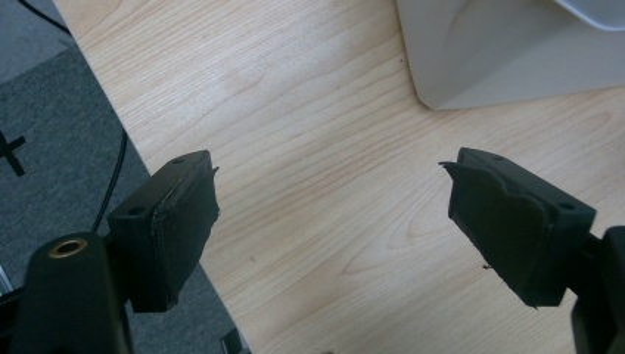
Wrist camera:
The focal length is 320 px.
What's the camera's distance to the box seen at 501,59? That's 124 millimeters.
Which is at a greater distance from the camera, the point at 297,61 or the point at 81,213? I'd go with the point at 81,213.
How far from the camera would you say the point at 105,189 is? Looks like 791 millimeters.
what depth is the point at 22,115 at It's about 788 millimeters away.
